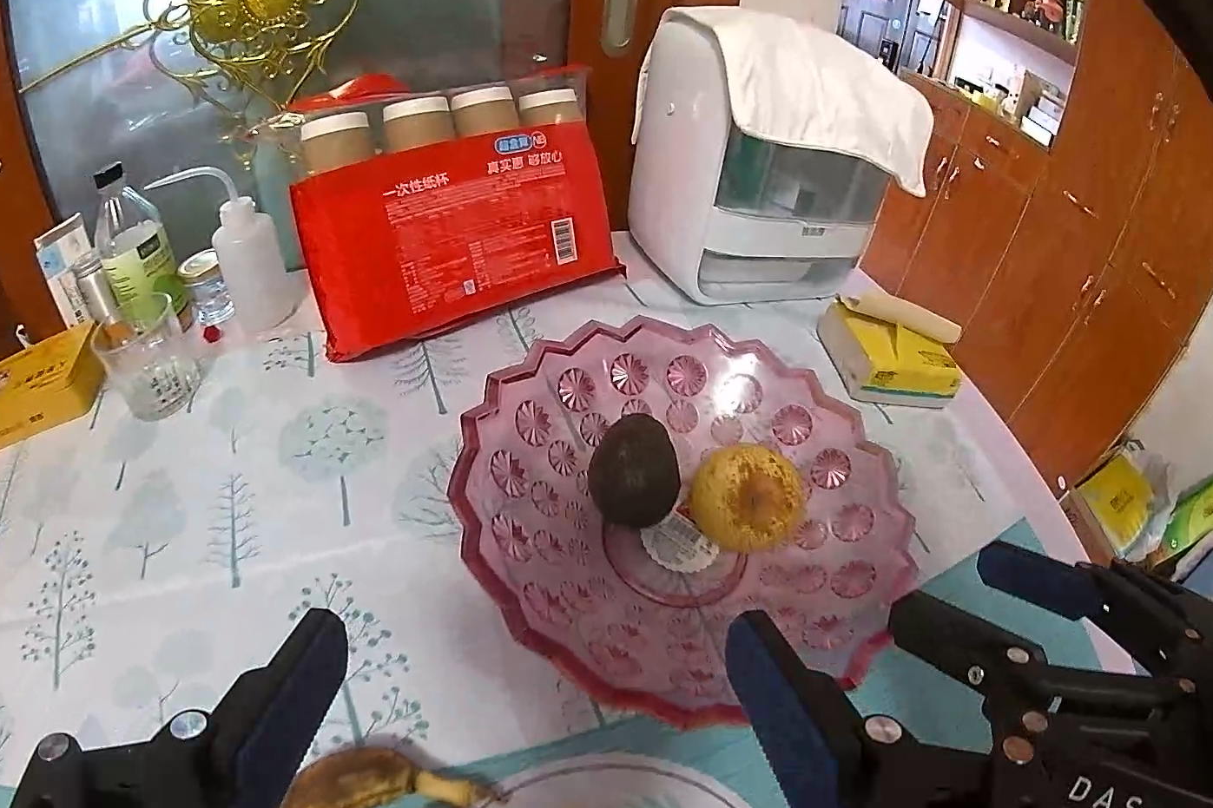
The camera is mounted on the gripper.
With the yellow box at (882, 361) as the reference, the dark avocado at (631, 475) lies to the left in the picture.
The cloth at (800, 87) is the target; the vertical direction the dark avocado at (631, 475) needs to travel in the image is up.
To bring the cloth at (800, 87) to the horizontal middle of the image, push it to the left.
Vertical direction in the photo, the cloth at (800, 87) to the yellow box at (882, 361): down.
